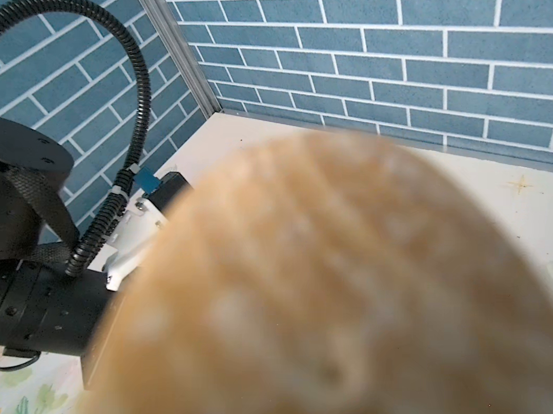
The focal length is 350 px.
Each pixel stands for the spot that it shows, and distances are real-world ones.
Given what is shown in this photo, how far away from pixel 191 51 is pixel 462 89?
1.919 feet

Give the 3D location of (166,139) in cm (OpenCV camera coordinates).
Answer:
(-24.4, -14.3, 86.6)

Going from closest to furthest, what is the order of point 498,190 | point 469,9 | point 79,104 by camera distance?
point 469,9
point 498,190
point 79,104

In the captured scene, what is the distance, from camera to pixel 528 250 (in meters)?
0.40

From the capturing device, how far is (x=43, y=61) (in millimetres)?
666

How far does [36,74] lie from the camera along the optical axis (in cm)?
66.4

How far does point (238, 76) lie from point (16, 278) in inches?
24.60

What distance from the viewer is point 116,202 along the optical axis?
25.8 centimetres

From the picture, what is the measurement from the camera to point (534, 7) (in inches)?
14.68

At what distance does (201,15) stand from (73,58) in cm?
23.7

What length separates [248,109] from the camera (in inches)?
33.44

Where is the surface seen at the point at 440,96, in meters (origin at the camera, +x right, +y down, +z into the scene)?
(0.257, -0.160, 0.522)

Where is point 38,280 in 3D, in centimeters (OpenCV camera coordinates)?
(-15.2, 4.5, 25.8)

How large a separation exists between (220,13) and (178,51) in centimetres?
16.3

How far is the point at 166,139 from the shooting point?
2.840 feet

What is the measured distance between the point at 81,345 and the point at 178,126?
66.9cm

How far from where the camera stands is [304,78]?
0.68 meters

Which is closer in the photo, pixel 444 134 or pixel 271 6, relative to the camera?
pixel 444 134

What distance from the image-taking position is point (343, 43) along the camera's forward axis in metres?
0.57

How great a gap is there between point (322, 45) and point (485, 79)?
0.875ft

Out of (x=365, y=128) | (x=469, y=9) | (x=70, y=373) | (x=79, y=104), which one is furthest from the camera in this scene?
(x=79, y=104)

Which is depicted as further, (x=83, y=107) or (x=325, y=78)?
(x=83, y=107)
